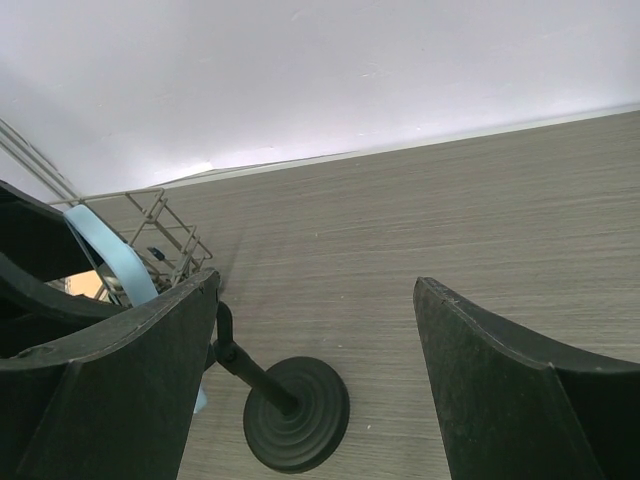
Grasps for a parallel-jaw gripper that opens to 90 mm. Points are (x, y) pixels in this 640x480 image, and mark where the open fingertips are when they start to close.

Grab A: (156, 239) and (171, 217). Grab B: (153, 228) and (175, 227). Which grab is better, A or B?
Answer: B

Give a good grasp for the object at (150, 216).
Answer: [[148, 237], [177, 226]]

